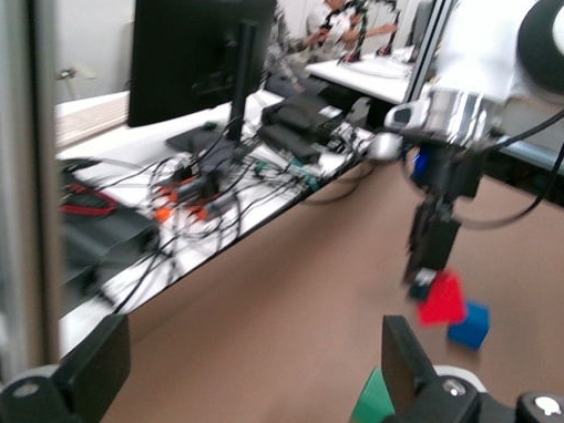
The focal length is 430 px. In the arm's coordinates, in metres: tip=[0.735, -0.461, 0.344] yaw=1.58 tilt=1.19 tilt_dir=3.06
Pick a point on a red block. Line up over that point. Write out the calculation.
Red block: at (441, 299)
Where the gripper would land: below the image
Gap right in the image ≈ 0.226 m
Gap up in the image ≈ 0.232 m
Image right, in the arm's axes = (cos(yaw), sin(yaw)) = (cos(1.58), sin(1.58)) = (-0.009, 1.000)
Image up, in the arm's axes = (-sin(yaw), cos(yaw)) = (-1.000, -0.009)
Move = gap right × image right + gap up × image up = 0.226 × (-0.009, 1.000) + 0.232 × (-1.000, -0.009) = (-0.234, 0.224) m
Target = tip + move = (0.735, -0.461) + (-0.234, 0.224) = (0.501, -0.237) m
Length of the move = √((-0.234)² + 0.224²) = 0.324 m
Lined up before the move (within 0.02 m)? 0.324 ≥ 0.02, so no
